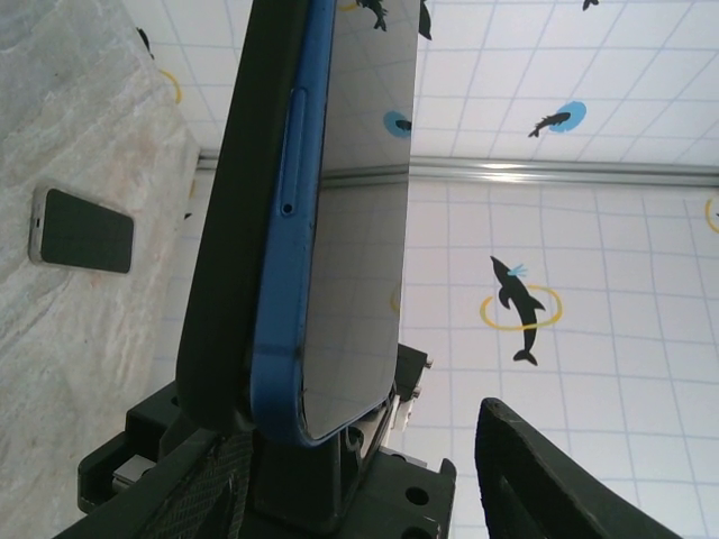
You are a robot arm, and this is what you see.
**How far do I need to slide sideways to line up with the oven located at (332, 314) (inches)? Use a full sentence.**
I can't spot any oven.

